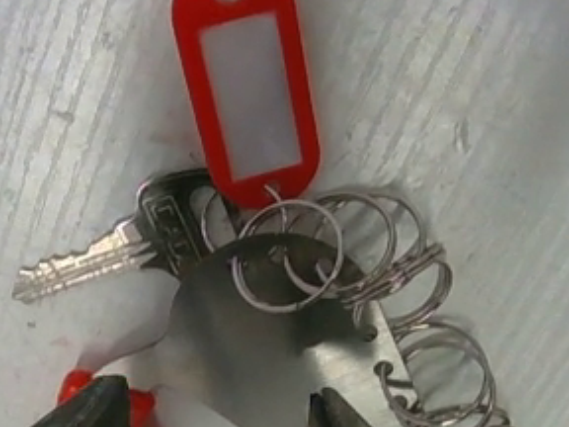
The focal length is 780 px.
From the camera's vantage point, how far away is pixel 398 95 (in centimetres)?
15.3

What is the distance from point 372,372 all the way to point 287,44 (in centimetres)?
7.3

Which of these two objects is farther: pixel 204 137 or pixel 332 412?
pixel 204 137

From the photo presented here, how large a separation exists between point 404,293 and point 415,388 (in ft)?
0.080

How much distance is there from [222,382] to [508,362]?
0.064 metres

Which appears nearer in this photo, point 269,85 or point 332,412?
point 332,412

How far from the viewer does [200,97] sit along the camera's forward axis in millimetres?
149

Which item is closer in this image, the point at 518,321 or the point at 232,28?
the point at 232,28

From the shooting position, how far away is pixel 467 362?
0.570ft

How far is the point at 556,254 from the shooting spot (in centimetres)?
16.6

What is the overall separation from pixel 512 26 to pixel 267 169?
52 mm

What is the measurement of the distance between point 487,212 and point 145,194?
0.069 metres

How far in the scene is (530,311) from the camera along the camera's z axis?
17.0 cm

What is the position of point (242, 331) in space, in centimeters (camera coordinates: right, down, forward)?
(-0.9, 2.5, 16.5)

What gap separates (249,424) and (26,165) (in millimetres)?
75

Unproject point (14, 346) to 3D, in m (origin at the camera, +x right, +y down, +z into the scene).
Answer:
(-0.060, 0.030, 0.169)

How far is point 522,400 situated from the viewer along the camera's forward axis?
17.7 centimetres

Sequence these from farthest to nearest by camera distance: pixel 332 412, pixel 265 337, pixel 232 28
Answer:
pixel 265 337, pixel 232 28, pixel 332 412

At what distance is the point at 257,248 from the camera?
15.8 cm

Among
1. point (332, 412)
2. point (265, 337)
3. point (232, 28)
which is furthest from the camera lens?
point (265, 337)

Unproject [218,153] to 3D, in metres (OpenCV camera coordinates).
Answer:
(-0.013, -0.011, 0.153)

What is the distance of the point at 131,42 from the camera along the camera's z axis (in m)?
0.148

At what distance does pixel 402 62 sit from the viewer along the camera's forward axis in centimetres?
15.1
